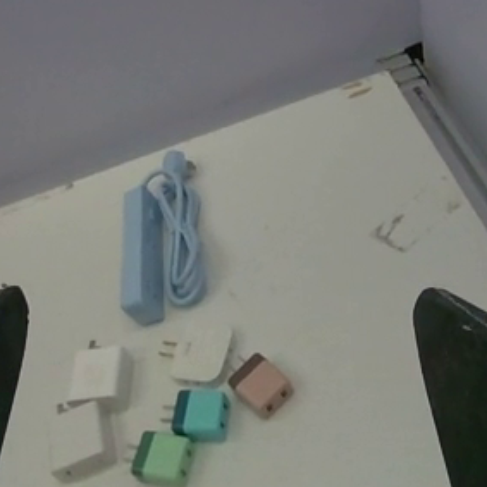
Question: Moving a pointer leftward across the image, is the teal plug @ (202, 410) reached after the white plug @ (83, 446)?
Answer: no

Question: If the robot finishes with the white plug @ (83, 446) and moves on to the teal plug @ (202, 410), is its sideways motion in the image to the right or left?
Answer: right

